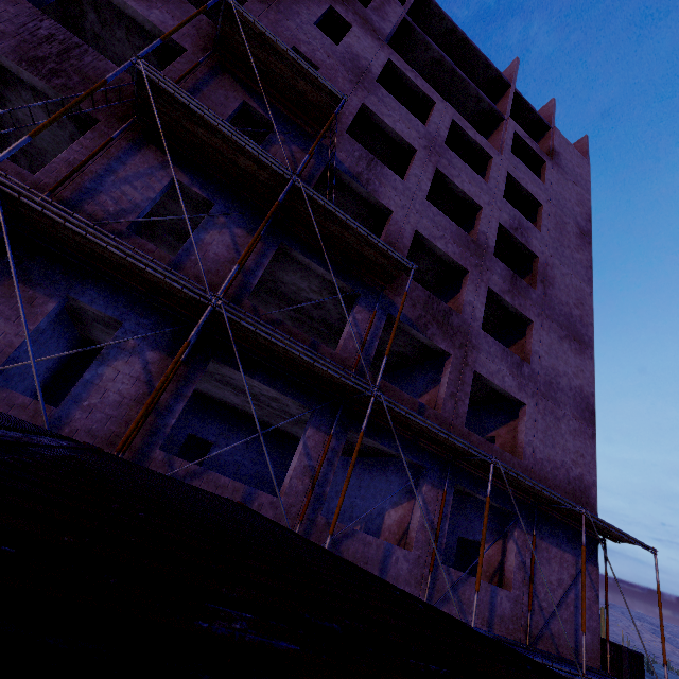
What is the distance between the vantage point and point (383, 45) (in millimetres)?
15453

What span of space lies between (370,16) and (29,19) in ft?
44.7

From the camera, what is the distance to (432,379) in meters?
12.9

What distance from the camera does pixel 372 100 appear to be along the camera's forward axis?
1389cm

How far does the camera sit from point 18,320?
6.50m

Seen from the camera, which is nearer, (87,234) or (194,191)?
(87,234)

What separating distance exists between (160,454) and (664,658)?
1545cm

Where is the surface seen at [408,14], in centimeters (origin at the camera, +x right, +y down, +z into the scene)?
(417, -1950, 2036)

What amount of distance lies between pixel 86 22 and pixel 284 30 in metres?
6.46

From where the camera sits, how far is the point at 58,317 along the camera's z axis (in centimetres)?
1038

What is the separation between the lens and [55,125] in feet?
31.7

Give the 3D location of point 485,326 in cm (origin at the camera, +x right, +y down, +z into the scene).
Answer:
(733, -67, 1706)

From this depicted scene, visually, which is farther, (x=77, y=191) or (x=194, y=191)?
(x=194, y=191)

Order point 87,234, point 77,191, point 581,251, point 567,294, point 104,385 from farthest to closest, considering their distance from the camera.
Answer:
point 581,251, point 567,294, point 77,191, point 104,385, point 87,234

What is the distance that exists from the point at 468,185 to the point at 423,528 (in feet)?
46.7

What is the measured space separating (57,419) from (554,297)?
1894 centimetres

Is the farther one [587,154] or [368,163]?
[587,154]

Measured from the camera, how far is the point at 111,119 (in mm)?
8477

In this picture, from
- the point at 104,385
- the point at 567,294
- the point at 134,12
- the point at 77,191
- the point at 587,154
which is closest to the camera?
the point at 104,385

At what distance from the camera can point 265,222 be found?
7691 mm

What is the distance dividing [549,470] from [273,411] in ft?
34.5

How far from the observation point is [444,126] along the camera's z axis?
16.0 meters

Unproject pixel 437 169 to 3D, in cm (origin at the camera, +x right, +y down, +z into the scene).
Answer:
(428, -742, 1480)
